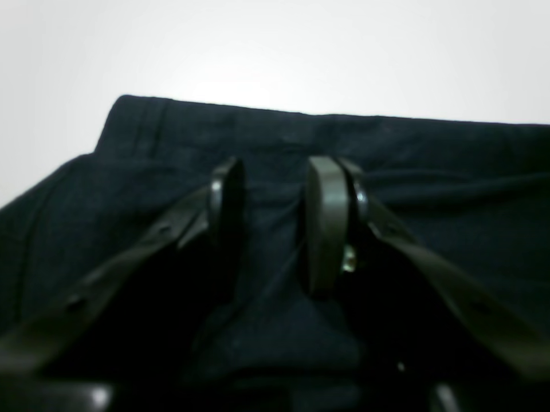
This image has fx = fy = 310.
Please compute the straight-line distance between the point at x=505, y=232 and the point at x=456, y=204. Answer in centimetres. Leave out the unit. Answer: 2.3
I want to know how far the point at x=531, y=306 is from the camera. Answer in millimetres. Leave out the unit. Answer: 116
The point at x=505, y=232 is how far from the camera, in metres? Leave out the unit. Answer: 0.125
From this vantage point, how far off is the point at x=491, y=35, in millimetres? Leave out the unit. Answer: 162
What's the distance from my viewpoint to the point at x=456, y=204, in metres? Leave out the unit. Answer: 0.127
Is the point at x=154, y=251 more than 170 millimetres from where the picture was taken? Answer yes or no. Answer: No
